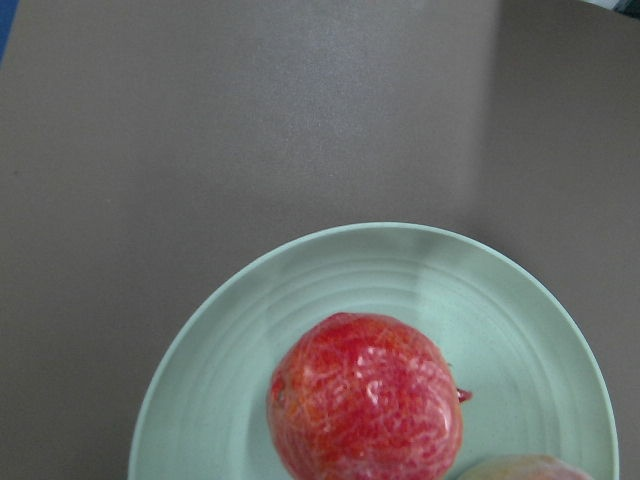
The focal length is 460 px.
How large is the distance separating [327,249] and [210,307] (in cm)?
6.1

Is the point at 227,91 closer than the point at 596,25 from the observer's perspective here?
Yes

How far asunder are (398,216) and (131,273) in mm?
141

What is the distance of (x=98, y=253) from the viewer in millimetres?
226

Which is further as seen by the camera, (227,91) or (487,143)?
(487,143)

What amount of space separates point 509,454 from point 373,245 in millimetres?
132

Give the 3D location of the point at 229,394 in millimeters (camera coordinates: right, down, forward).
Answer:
(-43, 74, 219)

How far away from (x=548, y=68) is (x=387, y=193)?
0.13 m

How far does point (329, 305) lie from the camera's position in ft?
0.77

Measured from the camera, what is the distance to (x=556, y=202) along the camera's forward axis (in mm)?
267

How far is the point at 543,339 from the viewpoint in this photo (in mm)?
238

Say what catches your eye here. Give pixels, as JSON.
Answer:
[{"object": "red fruit", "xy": [365, 401]}]

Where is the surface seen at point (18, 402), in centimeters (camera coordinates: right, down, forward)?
(-14.1, 7.7, 21.5)

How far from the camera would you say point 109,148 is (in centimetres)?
23.1

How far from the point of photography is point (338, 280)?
23.3cm

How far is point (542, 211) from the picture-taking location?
0.871 feet

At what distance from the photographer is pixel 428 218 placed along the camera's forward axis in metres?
0.25
